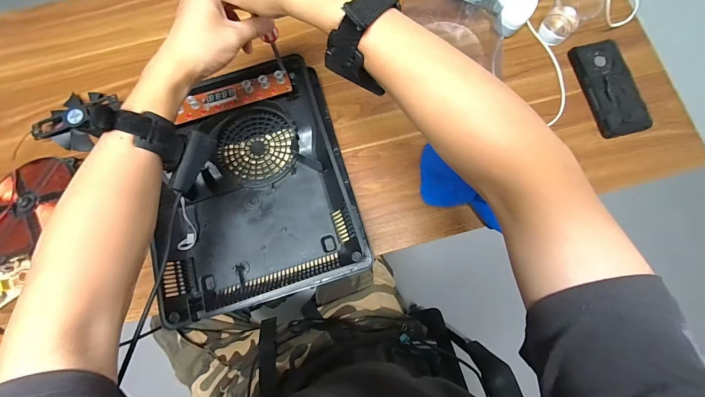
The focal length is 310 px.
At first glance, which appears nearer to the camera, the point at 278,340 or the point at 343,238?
the point at 343,238

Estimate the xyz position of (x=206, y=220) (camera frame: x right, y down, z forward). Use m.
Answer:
(-0.216, 0.033, 0.459)

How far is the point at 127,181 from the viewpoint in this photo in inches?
10.57

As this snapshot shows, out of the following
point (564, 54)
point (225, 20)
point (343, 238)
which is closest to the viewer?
point (225, 20)

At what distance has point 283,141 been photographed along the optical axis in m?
0.489

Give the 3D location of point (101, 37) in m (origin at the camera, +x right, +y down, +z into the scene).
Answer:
(-0.453, -0.289, 0.560)

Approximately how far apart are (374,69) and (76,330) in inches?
11.94

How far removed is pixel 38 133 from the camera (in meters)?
0.498

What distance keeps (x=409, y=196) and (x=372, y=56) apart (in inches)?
11.05

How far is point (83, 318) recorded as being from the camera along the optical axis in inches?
9.33

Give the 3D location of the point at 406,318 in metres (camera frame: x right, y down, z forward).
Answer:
(0.110, 0.242, 0.625)

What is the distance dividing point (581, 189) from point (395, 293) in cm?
52.4

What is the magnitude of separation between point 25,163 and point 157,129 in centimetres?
39.8

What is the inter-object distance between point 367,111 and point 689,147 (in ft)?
1.682

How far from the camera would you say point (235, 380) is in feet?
1.949

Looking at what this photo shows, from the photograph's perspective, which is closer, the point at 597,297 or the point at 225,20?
the point at 597,297

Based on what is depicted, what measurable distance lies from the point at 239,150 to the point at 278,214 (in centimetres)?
12.4

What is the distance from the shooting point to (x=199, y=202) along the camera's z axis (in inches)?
18.21

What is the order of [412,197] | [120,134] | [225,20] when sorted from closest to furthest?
[120,134], [225,20], [412,197]

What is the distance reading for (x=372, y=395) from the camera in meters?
0.325

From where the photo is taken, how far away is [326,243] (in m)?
0.465

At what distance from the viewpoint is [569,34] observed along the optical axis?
0.542 m

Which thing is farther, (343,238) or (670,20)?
(670,20)
